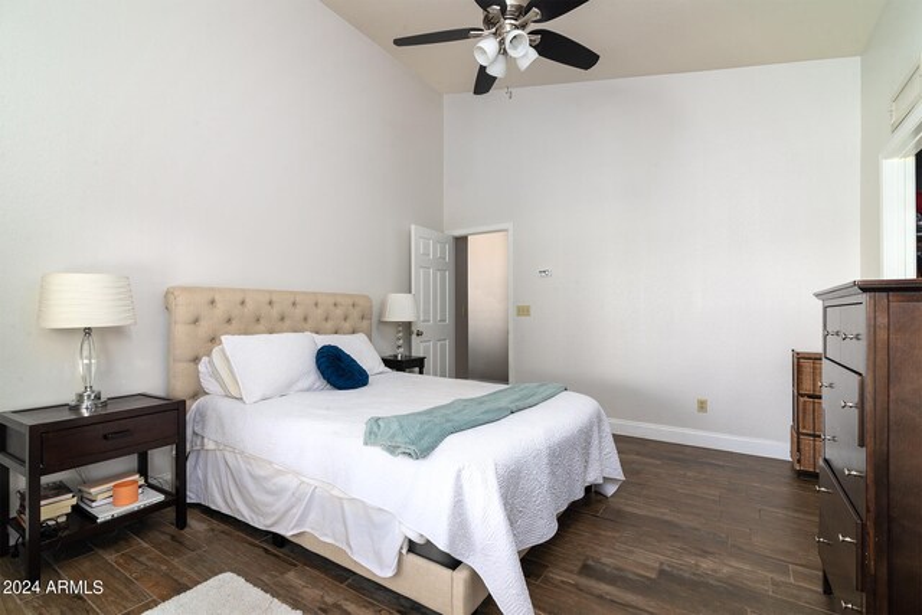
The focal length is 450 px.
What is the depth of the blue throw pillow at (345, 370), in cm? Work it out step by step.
Edge pixels: (320, 346), (361, 388)
Actual size ≈ 37.8 cm
Size in the image = sqrt((361 - 320)^2 + (388 - 346)^2) = 59 px
Distance = focal length * actual size / size in the image = 450 * 37.8 / 59 = 288.3 cm
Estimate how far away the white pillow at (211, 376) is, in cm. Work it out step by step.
Edge pixels: (203, 356), (222, 396)
Actual size ≈ 25.6 cm
Size in the image = sqrt((222 - 203)^2 + (396 - 356)^2) = 44 px
Distance = focal length * actual size / size in the image = 450 * 25.6 / 44 = 261.8 cm
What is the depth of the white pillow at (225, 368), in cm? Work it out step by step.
Edge pixels: (214, 346), (237, 398)
Actual size ≈ 32.6 cm
Size in the image = sqrt((237 - 214)^2 + (398 - 346)^2) = 57 px
Distance = focal length * actual size / size in the image = 450 * 32.6 / 57 = 257.4 cm
